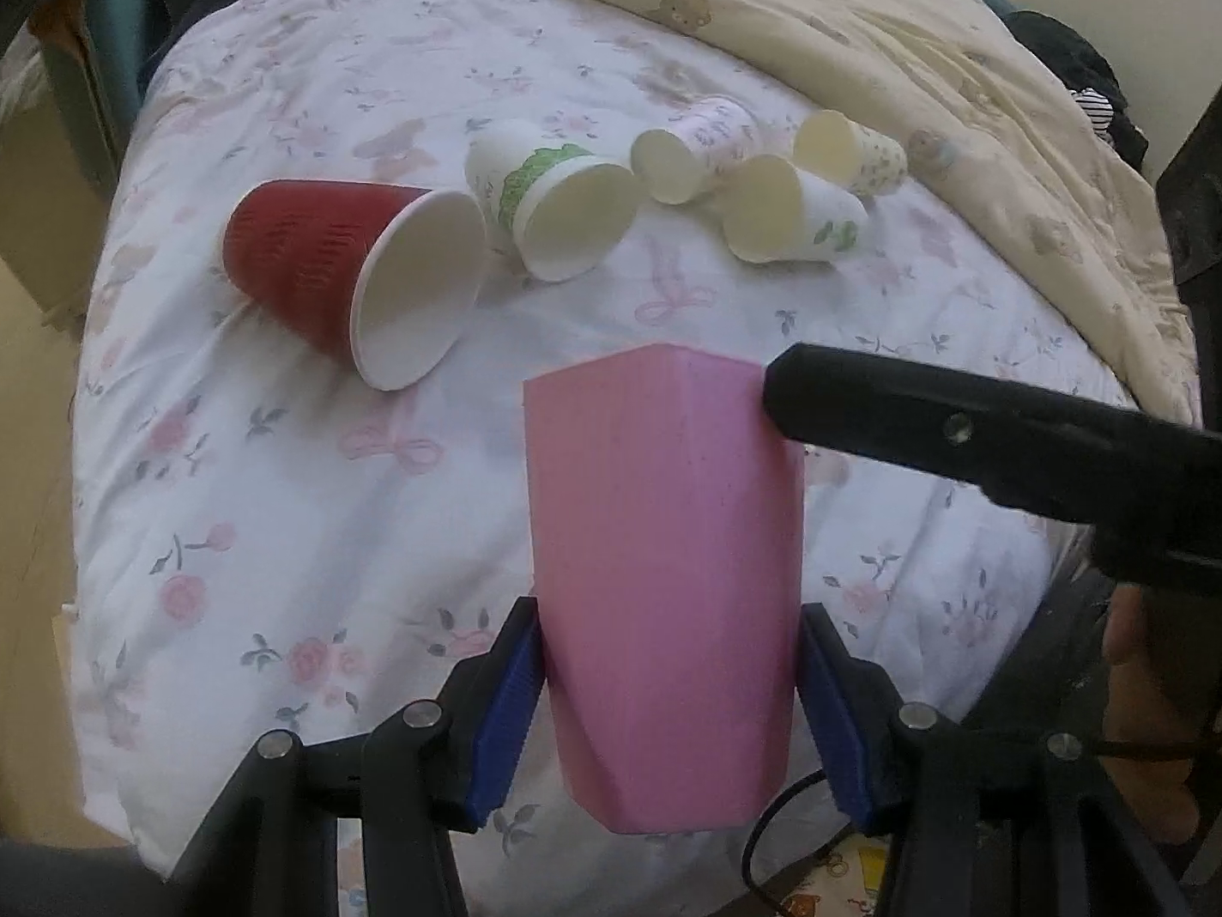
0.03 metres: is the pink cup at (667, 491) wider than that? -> Yes.
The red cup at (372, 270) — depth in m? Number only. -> 0.148
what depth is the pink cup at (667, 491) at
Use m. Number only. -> 0.091
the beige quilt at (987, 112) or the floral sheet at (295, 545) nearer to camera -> floral sheet
